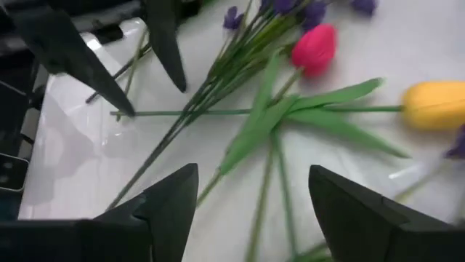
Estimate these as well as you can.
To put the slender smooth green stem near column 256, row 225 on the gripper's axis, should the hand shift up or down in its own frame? down
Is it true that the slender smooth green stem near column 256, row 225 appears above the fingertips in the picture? no
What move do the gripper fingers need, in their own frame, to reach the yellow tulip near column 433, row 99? 122 mm right; 22 mm up; 57 mm forward
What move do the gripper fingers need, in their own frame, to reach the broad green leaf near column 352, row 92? 88 mm right; 19 mm up; 97 mm forward
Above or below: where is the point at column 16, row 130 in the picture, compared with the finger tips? above
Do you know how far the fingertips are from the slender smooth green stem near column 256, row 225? 90 mm
